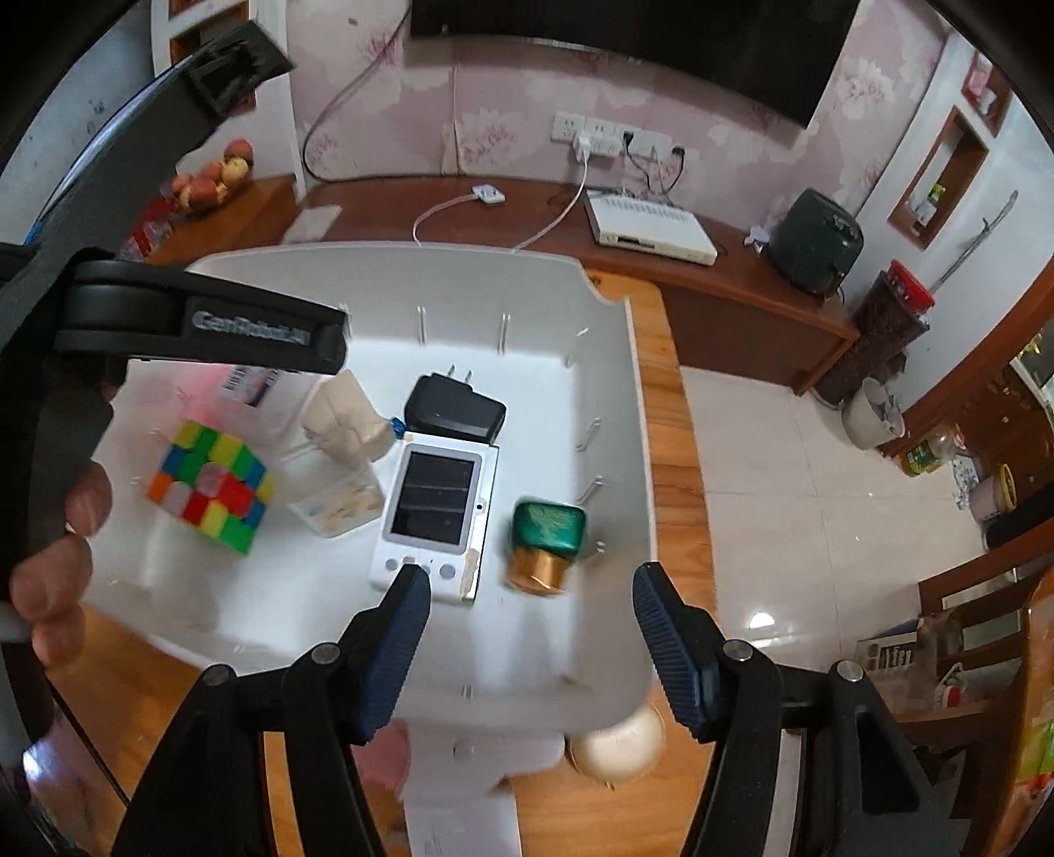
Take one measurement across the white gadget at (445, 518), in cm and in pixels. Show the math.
True size ≈ 5.4 cm
Edge pixels: (385, 508), (486, 526)
Size in pixels = √((486 - 385)² + (526 - 508)²) = 103 px
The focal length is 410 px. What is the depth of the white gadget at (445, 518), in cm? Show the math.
Distance = focal length × true size / size in pixels = 410 × 5.4 / 103 = 21.5 cm
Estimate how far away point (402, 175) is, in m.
0.927
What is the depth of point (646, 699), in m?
0.122
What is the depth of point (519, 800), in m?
0.163
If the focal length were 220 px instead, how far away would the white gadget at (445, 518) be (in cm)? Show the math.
Distance = focal length × true size / size in pixels = 220 × 5.4 / 103 = 11.5 cm
